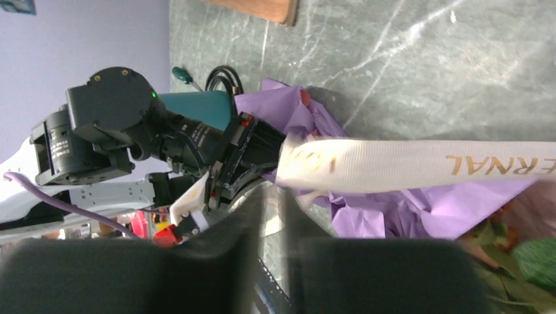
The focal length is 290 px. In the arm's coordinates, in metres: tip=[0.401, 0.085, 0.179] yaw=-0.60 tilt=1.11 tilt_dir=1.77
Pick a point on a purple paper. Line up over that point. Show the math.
Purple paper: at (436, 212)
Spot straight below the gripper: (437, 155)
Error right in the image ≈ 0.020 m
Error up in the image ≈ -0.037 m
Image right, in the arm's axes = (cos(yaw), sin(yaw)) = (cos(-0.60), sin(-0.60)) = (0.825, -0.565)
Image up, in the arm's axes = (-sin(yaw), cos(yaw)) = (0.565, 0.825)
Move = error right × image right + error up × image up = 0.020 × (0.825, -0.565) + (-0.037) × (0.565, 0.825) = (-0.004, -0.042) m
New position = tip + move = (0.401, 0.085) + (-0.004, -0.042) = (0.397, 0.043) m
Distance to move = √((-0.004)² + (-0.042)²) = 0.042 m
Lined up already (within 0.02 m)? 0.042 ≥ 0.02, so no
